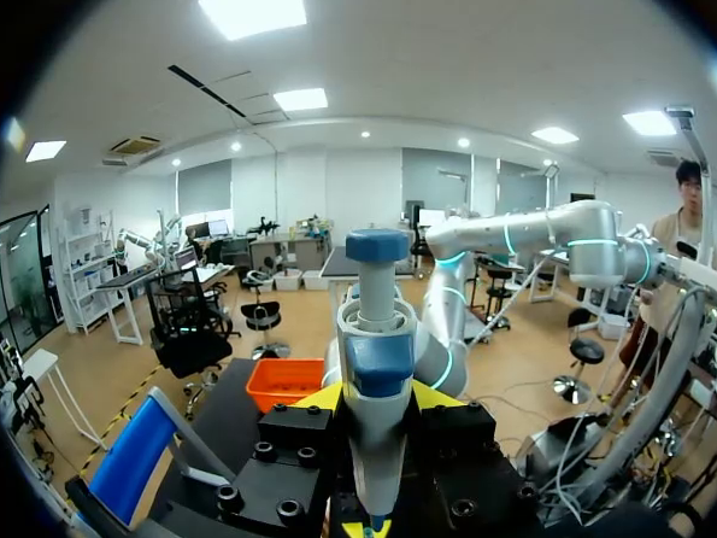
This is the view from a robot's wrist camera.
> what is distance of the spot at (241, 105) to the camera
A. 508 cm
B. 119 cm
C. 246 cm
C
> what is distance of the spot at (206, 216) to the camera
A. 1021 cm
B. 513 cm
B
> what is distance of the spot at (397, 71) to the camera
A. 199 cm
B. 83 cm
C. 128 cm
A
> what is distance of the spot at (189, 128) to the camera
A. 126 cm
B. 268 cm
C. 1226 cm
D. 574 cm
B
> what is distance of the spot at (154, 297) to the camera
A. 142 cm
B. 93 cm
A
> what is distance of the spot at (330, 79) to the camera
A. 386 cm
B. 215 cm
B
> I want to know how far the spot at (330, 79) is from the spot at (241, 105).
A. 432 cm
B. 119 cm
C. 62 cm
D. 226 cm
B
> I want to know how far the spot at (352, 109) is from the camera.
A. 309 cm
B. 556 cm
A
